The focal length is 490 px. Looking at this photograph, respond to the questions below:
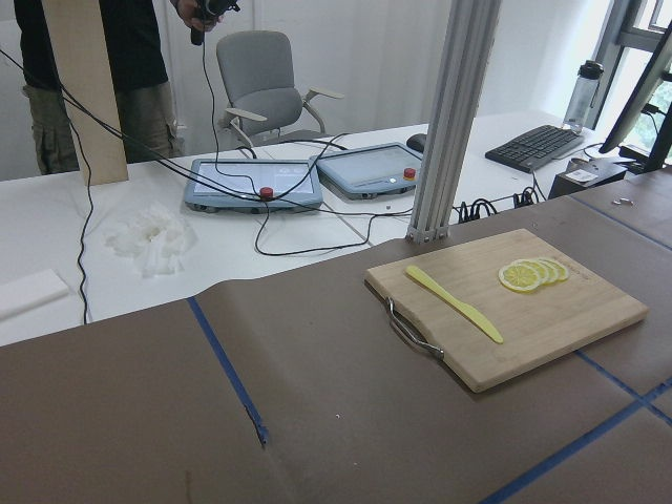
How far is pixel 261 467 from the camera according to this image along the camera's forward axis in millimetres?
456

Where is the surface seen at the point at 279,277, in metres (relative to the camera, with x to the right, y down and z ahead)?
(-0.081, 0.033, 0.698)

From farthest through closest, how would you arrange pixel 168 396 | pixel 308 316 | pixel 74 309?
1. pixel 74 309
2. pixel 308 316
3. pixel 168 396

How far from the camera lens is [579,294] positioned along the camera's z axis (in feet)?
2.294

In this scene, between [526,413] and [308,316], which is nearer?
[526,413]

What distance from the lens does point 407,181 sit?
1.189 meters

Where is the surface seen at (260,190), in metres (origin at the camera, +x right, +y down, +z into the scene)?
(-0.162, -0.138, 1.044)

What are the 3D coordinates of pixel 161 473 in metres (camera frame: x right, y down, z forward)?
(-0.159, 0.198, 0.443)

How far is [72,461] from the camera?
1.457ft

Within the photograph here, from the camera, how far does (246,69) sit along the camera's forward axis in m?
2.091

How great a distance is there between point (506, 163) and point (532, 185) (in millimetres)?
132

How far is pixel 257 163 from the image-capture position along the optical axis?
1200 mm

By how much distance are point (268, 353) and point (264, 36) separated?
1.872 m

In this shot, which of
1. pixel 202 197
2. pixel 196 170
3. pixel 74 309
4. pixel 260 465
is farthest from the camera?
pixel 196 170

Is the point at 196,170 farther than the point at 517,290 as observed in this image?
Yes

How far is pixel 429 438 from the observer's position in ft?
1.634

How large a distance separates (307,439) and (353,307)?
215 mm

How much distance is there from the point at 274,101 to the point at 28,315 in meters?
1.659

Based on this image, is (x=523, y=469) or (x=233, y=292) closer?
(x=523, y=469)

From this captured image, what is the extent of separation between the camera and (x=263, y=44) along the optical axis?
6.925ft

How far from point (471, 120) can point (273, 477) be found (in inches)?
21.49

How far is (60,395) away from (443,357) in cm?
42.1

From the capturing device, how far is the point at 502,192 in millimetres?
1247
